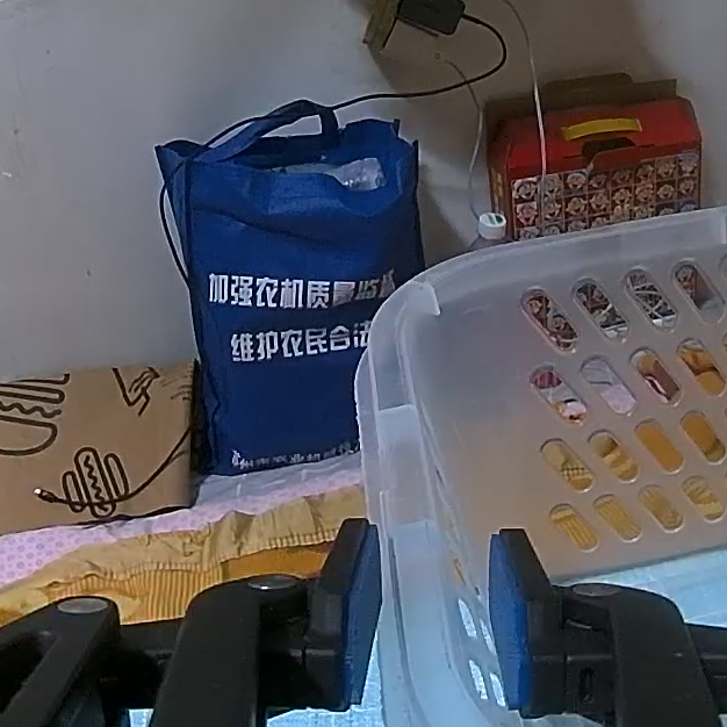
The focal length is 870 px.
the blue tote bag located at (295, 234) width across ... 24.6 cm.
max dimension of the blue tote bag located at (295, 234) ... 38.0 cm.
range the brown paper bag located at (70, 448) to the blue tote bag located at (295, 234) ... 36.3 cm.
